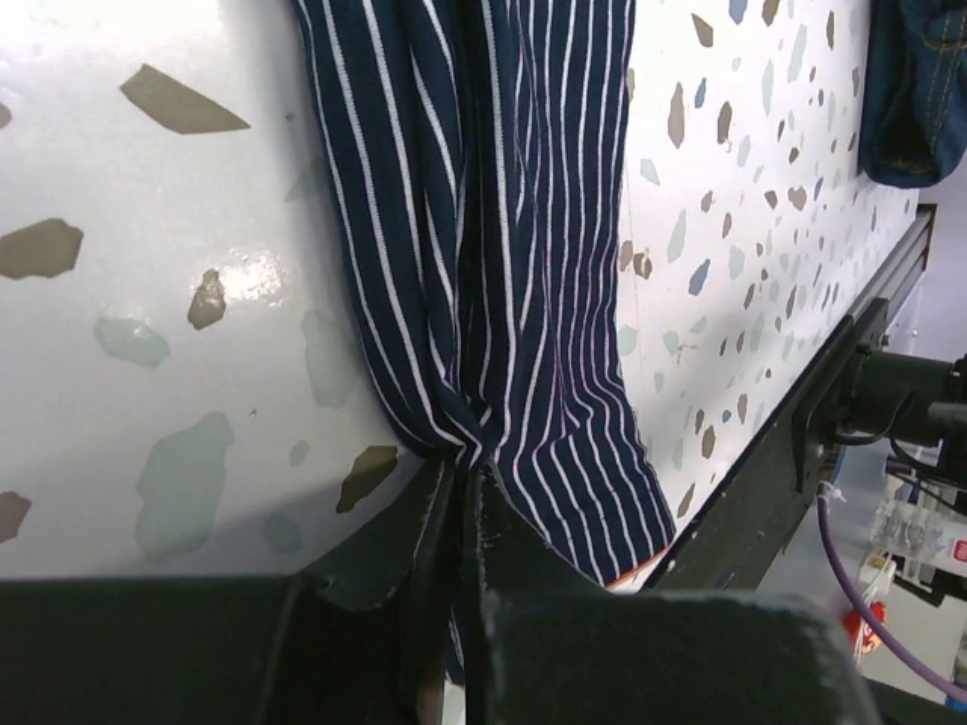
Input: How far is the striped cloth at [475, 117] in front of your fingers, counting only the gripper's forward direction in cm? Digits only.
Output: 3.0
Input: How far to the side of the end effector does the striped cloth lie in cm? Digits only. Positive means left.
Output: -0.5
